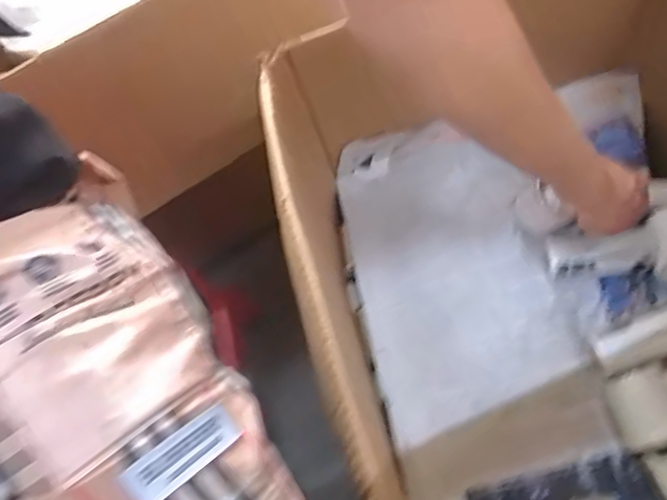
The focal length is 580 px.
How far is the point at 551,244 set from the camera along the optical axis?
569mm

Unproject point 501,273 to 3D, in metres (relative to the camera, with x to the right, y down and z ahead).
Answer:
(0.175, 0.025, 0.589)

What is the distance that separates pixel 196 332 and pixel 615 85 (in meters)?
0.54

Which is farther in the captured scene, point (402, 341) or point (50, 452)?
point (402, 341)

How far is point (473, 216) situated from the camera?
24.23 inches

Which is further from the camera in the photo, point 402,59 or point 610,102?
point 610,102

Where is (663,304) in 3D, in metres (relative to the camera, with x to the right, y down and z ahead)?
(0.318, 0.052, 0.537)

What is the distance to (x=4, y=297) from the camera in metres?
0.30

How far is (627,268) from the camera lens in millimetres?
552

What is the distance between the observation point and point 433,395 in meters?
0.54

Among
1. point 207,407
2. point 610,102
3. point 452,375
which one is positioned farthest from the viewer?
point 610,102

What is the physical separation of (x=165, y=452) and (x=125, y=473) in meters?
0.02

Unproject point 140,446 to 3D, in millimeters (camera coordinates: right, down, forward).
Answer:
(-91, 93, 279)

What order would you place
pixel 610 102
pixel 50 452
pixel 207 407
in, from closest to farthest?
pixel 50 452 → pixel 207 407 → pixel 610 102

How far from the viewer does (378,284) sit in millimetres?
610

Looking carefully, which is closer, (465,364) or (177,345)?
(177,345)

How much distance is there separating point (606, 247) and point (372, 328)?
24.8 centimetres

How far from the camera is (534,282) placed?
1.880 ft

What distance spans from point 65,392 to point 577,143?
36.1cm

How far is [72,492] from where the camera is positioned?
0.27 meters

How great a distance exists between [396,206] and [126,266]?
0.37 meters

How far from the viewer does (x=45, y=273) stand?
12.09 inches

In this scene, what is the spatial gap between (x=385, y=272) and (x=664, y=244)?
281mm
